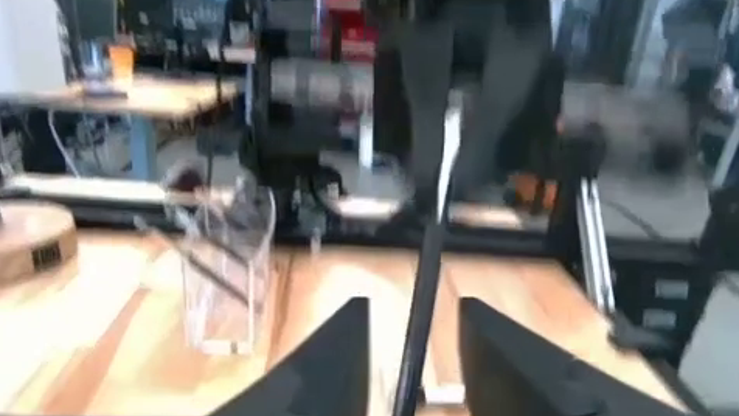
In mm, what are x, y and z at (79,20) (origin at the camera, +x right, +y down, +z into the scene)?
(-1316, -847, 2313)

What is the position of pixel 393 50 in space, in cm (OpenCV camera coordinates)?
(0.9, -6.0, 19.5)

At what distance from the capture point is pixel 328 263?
574 millimetres

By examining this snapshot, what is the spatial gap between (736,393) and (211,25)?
3670 mm

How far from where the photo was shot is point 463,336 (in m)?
0.10

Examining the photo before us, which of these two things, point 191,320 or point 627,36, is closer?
point 191,320

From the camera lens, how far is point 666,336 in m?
0.67

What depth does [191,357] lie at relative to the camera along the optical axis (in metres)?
0.39

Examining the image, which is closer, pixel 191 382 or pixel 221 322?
pixel 191 382

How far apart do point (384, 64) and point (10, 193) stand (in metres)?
0.63

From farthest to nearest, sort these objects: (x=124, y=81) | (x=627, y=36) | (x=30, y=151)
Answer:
(x=124, y=81) > (x=30, y=151) > (x=627, y=36)

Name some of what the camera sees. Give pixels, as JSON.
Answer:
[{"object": "clear holder", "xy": [224, 272]}, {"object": "brush", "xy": [416, 286]}]

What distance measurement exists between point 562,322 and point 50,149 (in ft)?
6.45

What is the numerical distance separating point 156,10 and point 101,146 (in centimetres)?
196.6

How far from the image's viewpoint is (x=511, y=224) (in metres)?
0.70

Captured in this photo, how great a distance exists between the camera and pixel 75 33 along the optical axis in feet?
7.56

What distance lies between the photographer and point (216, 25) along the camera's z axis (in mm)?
3662

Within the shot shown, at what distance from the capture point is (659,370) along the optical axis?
0.44 meters
